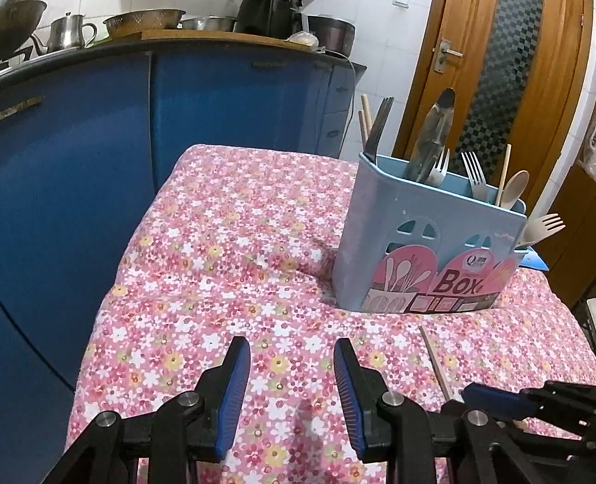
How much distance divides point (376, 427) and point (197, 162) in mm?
407

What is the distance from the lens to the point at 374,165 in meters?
0.183

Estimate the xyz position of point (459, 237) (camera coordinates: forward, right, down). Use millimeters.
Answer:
(188, 120, -6)

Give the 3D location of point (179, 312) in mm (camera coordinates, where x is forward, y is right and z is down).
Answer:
(192, -87, 50)

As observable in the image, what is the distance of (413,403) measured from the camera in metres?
0.069

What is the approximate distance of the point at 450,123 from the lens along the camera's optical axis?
194 mm

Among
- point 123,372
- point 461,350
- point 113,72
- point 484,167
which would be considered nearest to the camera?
point 123,372

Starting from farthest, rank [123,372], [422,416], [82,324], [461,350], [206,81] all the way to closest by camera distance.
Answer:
[206,81] → [82,324] → [461,350] → [123,372] → [422,416]

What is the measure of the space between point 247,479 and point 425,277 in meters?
0.189

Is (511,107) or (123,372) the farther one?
(511,107)

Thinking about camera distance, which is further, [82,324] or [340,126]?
[340,126]

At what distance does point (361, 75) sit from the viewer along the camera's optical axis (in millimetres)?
1325

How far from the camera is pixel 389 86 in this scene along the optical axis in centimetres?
129.7

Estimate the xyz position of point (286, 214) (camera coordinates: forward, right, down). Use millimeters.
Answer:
(319, -13, -31)

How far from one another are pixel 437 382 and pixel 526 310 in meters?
0.199

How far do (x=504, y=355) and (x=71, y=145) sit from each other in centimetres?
60.3

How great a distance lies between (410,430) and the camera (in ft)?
0.190

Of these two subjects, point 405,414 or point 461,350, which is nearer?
point 405,414

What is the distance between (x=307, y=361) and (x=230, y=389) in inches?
4.18

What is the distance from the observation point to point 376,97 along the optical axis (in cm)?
135.9

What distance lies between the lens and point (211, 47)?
1.561 feet

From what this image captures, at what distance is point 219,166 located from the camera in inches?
15.46

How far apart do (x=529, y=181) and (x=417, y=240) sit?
1514 mm
